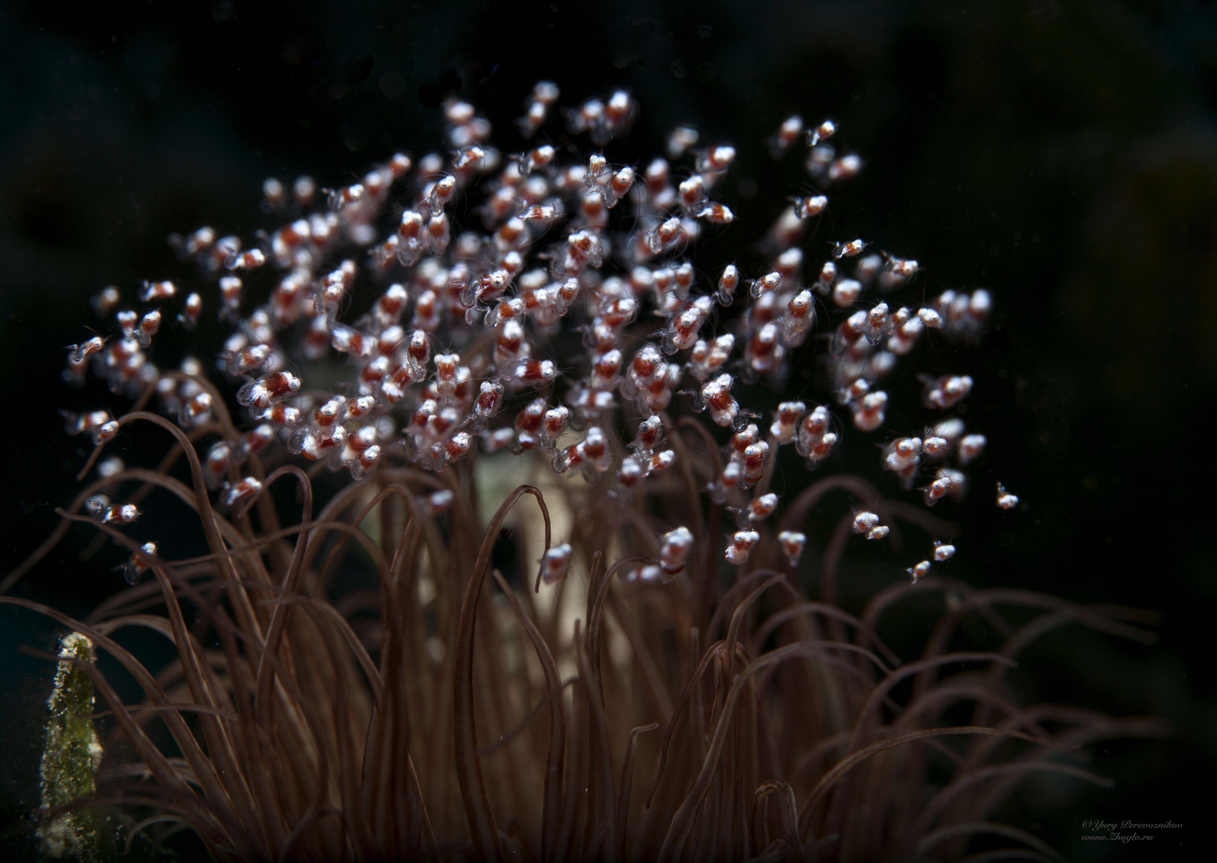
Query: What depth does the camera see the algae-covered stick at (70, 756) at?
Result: The distance between the lens and the algae-covered stick at (70, 756) is 9.8 cm.
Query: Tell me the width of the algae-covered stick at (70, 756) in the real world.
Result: The algae-covered stick at (70, 756) is approximately 0.7 cm in width.
